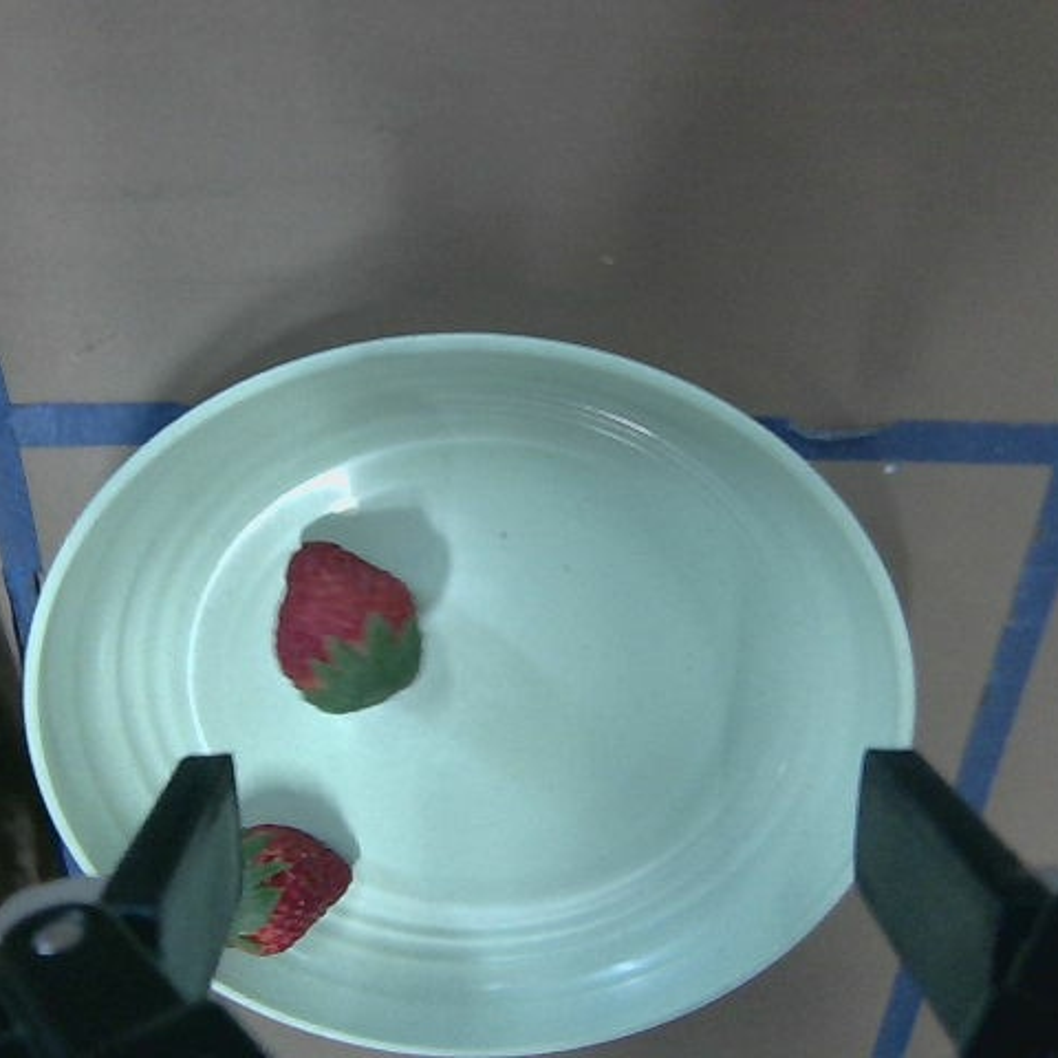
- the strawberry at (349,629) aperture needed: 3.1 cm
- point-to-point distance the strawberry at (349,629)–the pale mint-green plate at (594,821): 8.7 cm
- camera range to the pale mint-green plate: 26.2 cm
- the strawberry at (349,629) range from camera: 22.2 cm
